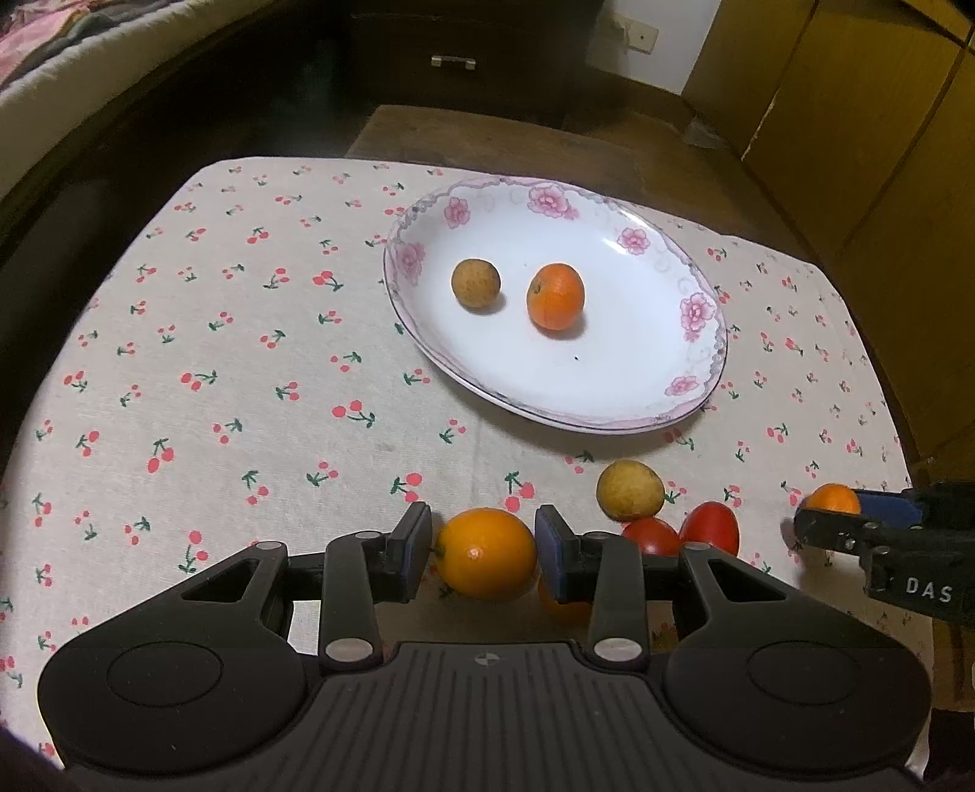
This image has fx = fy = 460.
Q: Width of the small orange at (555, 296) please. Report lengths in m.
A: 0.030 meters
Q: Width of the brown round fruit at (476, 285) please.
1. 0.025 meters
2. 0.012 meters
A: 1.
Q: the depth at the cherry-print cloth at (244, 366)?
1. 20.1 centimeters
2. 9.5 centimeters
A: 1.
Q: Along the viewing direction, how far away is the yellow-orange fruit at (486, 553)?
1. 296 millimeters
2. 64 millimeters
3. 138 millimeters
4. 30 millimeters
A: 3.
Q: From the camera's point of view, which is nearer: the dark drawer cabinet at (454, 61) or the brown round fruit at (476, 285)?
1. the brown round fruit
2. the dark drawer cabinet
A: 1.
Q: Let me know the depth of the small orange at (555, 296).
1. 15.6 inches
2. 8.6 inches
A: 2.
